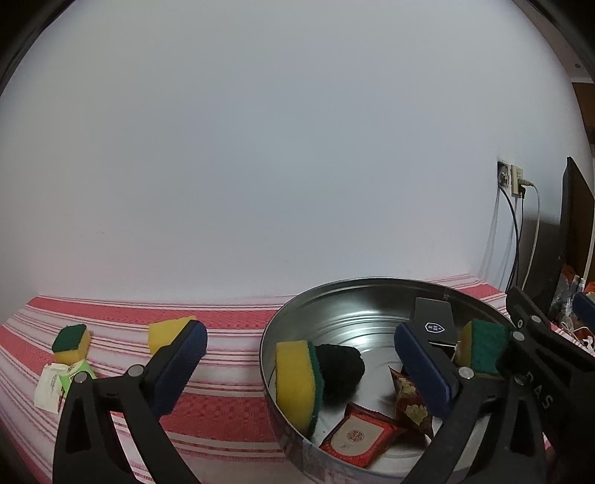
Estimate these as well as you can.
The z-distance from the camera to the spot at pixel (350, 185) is 370 mm.
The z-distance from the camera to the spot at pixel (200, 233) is 352 mm.
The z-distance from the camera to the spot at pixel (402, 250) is 424 mm.
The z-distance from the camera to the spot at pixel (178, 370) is 74 mm.
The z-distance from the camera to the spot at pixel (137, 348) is 225 mm.
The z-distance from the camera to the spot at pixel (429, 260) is 444 mm.
